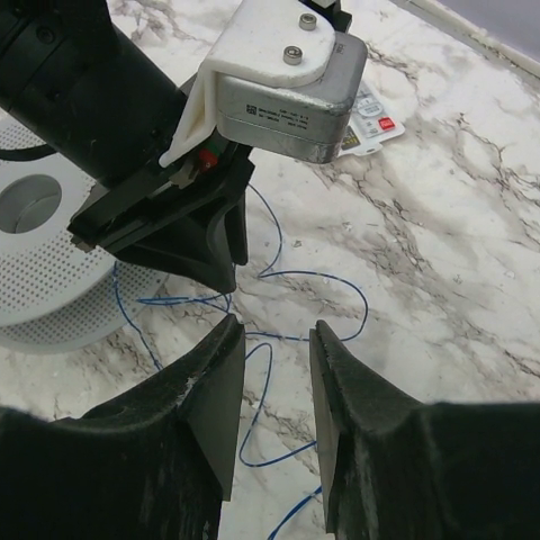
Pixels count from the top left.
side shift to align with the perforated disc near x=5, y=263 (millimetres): left by 196
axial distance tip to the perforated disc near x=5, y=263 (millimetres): 123
